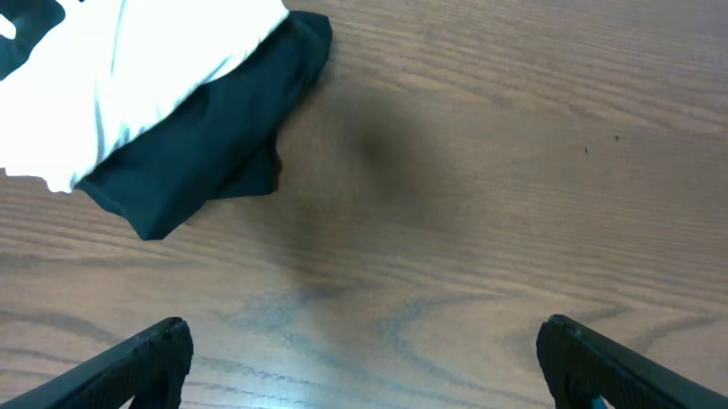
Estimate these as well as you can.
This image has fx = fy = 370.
Is the separation between the dark garment at (203, 158) and the tool tip below 4 inches?
A) No
B) Yes
A) No
